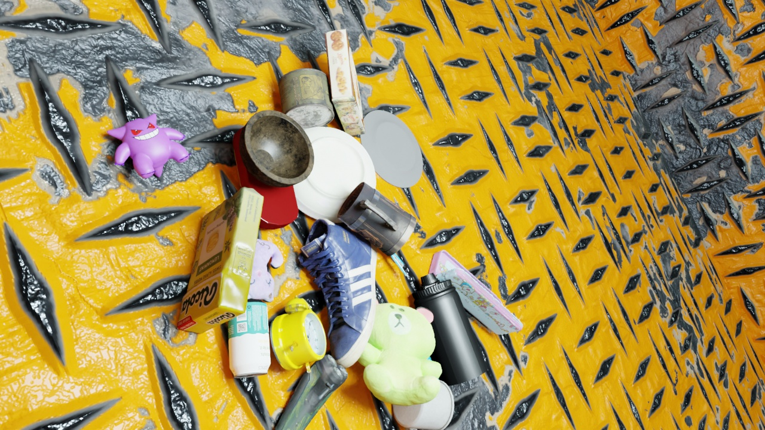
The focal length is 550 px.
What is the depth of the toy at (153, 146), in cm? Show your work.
Opposite edges: (114, 157), (184, 136)
Actual size ≈ 10.2 cm
Size in the image = √((184 − 114)² + (157 − 136)²) = 73 px
Depth = focal length × actual size / size in the image = 550 × 10.2 / 73 = 76.8 cm
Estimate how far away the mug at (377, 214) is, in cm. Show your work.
Opposite edges: (346, 197), (406, 240)
Actual size ≈ 12.1 cm
Size in the image = √((406 − 346)² + (240 − 197)²) = 74 px
Depth = focal length × actual size / size in the image = 550 × 12.1 / 74 = 89.9 cm
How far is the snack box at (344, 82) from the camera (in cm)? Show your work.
Opposite edges: (337, 29), (352, 136)
Actual size ≈ 20.2 cm
Size in the image = √((352 − 337)² + (136 − 29)²) = 108 px
Depth = focal length × actual size / size in the image = 550 × 20.2 / 108 = 102.9 cm
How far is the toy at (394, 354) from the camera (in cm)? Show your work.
Opposite edges: (398, 304), (398, 405)
Actual size ≈ 16.4 cm
Size in the image = 405 − 304 = 101 px
Depth = focal length × actual size / size in the image = 550 × 16.4 / 101 = 89.3 cm
